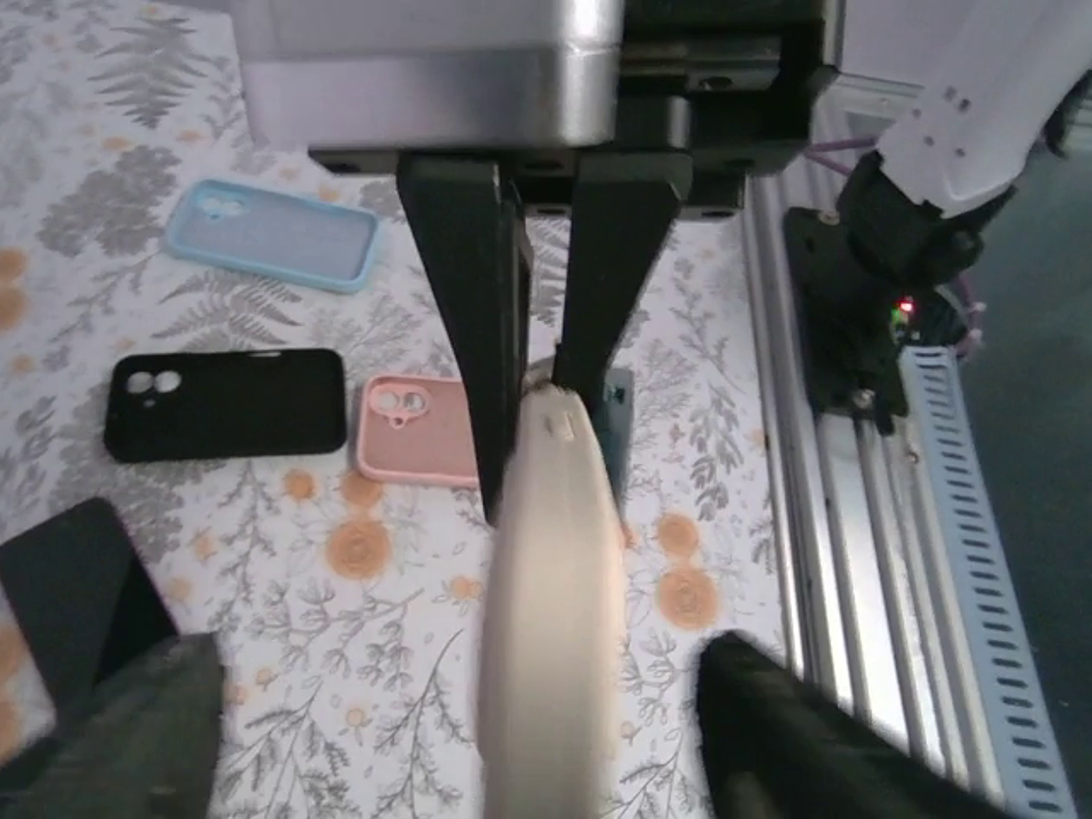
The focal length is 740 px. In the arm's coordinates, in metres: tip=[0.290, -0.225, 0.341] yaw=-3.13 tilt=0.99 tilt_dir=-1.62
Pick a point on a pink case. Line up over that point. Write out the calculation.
Pink case: at (413, 430)
Where the gripper would land: (459, 674)
Offset right in the image ≈ 0.003 m
Offset up in the image ≈ 0.222 m
Image right, in the arm's axes = (cos(yaw), sin(yaw)) = (cos(-3.13), sin(-3.13)) = (-1.000, -0.012)
Image up, in the arm's axes = (-sin(yaw), cos(yaw)) = (0.012, -1.000)
Move = offset right × image right + offset up × image up = 0.003 × (-1.000, -0.012) + 0.222 × (0.012, -1.000) = (0.000, -0.222) m
Target = tip + move = (0.290, -0.225) + (0.000, -0.222) = (0.290, -0.447) m
Length of the move = √(0.000² + (-0.222)²) = 0.222 m
Lined up already (within 0.02 m)? 0.222 ≥ 0.02, so no
